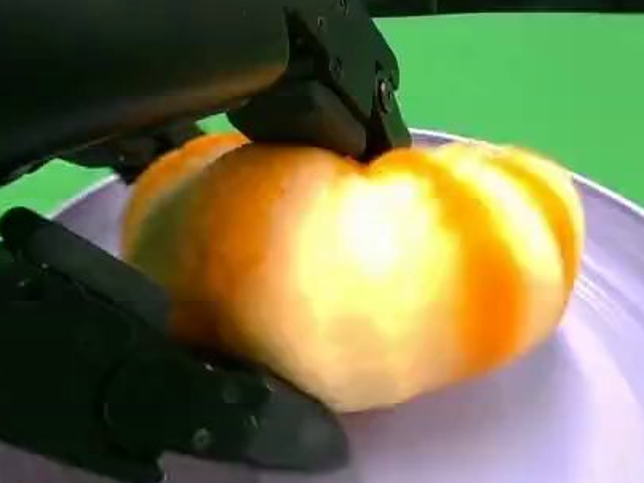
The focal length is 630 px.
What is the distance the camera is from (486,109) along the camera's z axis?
0.318 meters

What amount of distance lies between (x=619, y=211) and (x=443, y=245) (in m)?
0.100

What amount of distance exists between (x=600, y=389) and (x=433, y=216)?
0.083m

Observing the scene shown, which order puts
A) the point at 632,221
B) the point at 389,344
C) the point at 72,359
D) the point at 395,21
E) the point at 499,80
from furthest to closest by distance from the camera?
the point at 395,21 > the point at 499,80 > the point at 632,221 > the point at 389,344 > the point at 72,359

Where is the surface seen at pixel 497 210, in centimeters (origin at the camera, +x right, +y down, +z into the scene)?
(3.4, -0.6, 12.5)

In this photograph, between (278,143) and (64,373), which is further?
(278,143)

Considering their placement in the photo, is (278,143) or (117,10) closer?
(117,10)

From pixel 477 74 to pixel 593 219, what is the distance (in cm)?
18.4

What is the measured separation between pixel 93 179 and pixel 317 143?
0.159m

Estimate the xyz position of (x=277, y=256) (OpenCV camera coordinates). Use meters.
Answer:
(-0.008, 0.003, 0.109)

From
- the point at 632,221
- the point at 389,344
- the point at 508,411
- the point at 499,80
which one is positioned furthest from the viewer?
the point at 499,80

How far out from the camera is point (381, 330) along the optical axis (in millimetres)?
112

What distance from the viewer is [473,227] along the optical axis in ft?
0.398

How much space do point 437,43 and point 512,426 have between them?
0.978 ft

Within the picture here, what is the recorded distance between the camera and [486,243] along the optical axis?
4.79 inches

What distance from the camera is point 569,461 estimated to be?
0.149m

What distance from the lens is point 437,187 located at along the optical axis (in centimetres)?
12.3

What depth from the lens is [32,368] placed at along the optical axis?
81 mm

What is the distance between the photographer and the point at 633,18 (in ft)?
1.496

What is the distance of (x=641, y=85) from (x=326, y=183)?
29.8 centimetres

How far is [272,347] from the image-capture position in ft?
0.363

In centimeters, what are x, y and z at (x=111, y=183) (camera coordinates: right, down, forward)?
(-6.6, -1.8, 19.6)

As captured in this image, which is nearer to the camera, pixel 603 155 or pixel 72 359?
pixel 72 359
